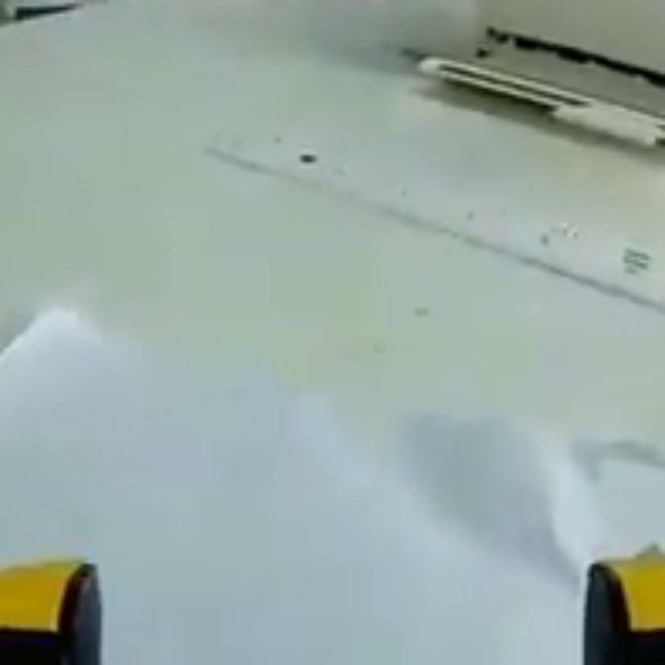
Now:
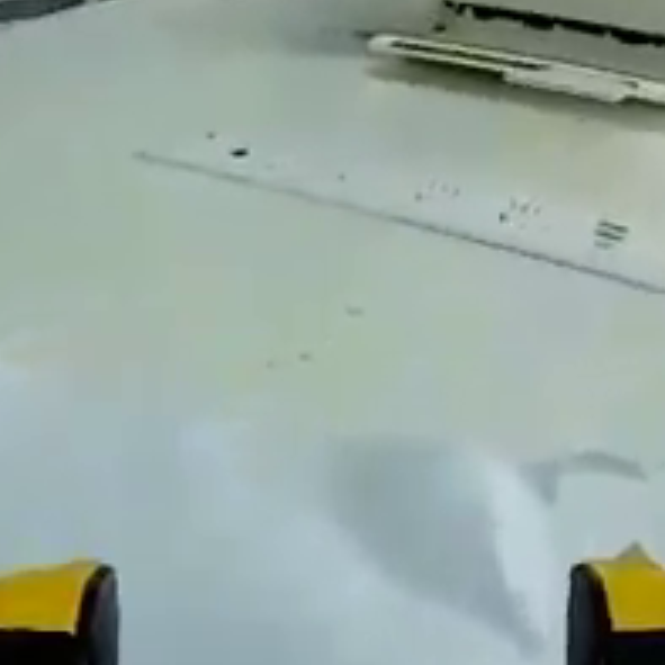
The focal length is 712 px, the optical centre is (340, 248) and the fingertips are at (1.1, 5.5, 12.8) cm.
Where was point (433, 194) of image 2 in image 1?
[483, 213]
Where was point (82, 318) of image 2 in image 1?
[175, 304]
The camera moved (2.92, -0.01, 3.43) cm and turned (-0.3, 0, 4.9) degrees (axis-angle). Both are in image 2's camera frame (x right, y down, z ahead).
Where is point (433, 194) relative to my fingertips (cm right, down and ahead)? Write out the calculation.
In image 1: (483, 213)
Lens distortion: small
With the camera's turn undone = (483, 213) rotated by (0.3, 0, -4.9) degrees = (479, 197)
Parallax in x = 479 - 433 = 46 px
Pixels from centre = 479 - 340 = 139 px
Depth = (focal length * move right - pixels from centre * move ahead) / parallax = (712 * 2.92 - 139 * 3.43) / 46 = (2079.04 - 476.77) / 46 = 1602.27 / 46 = 34.8 cm
Right of the camera = (x - centre x) * depth / focal length = (433 - 340) * 34.8 / 712 = 4.5 cm
Down from the camera = (y - centre y) * depth / focal length = (194 - 248) * 34.8 / 712 = -2.6 cm
From the fingertips = (right, down, depth) - fingertips = (4.5, -2.6, 34.8) - (1.1, 5.5, 12.8) = (3.4, -8.1, 22.0) cm
Between the fingers? no
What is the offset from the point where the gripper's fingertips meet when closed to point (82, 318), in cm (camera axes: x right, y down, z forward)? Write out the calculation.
In image 1: (175, 304)
Lens distortion: too large to triangulate
Depth ≈ 25.2 cm
Right of the camera ≈ -9.6 cm
Down from the camera ≈ 2.6 cm
From the fingertips = (right, down, depth) - fingertips = (-9.6, 2.6, 25.2) - (1.1, 5.5, 12.8) = (-10.7, -2.9, 12.4) cm
Between the fingers? no
